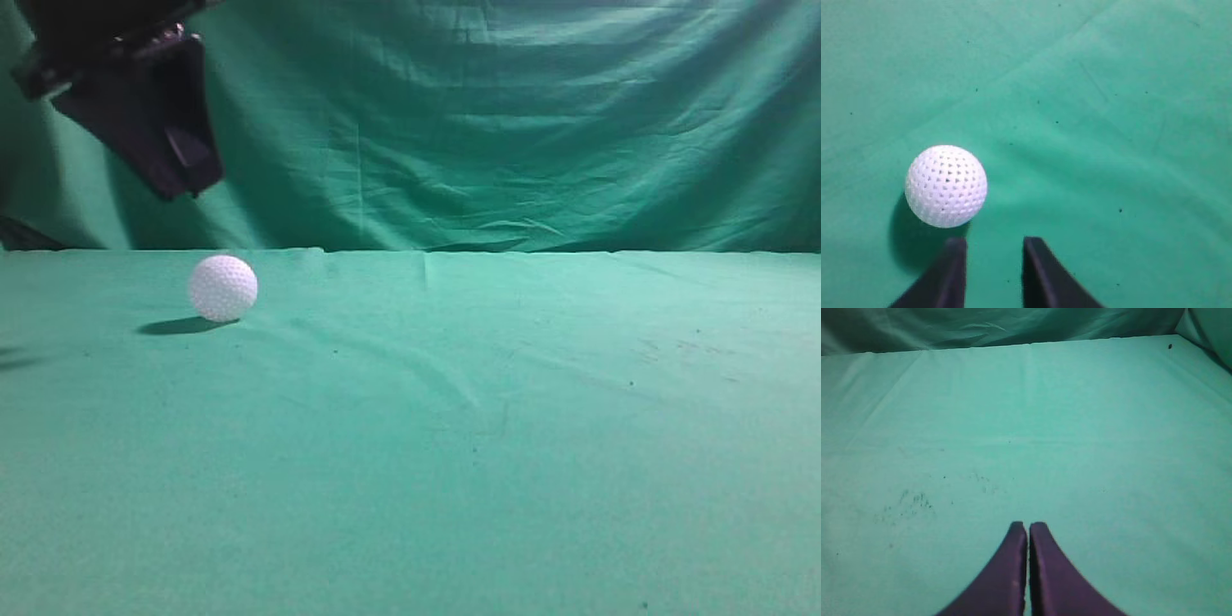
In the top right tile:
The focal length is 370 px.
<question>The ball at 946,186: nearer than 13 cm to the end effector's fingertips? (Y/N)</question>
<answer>Y</answer>
